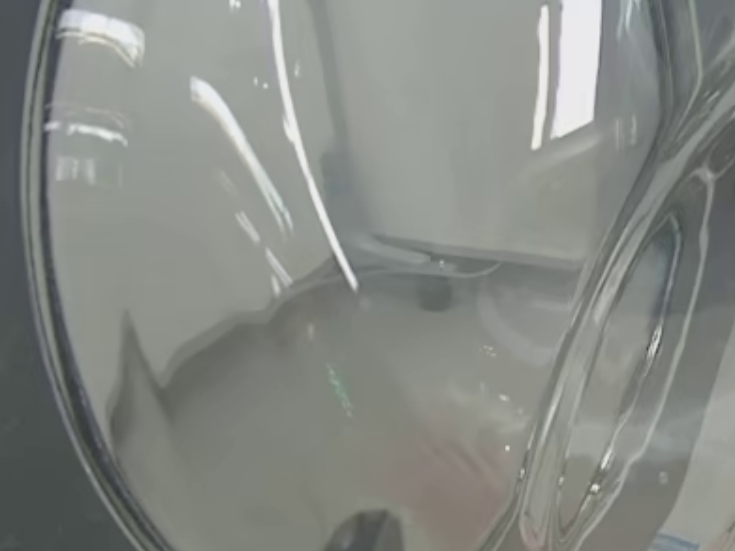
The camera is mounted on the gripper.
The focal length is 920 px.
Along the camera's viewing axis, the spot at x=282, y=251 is 205 mm out.
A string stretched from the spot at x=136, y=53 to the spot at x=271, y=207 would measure 37 mm.
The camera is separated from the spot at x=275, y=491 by 214 mm.
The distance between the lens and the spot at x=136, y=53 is 196 mm.
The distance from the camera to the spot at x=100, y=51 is 193 mm.
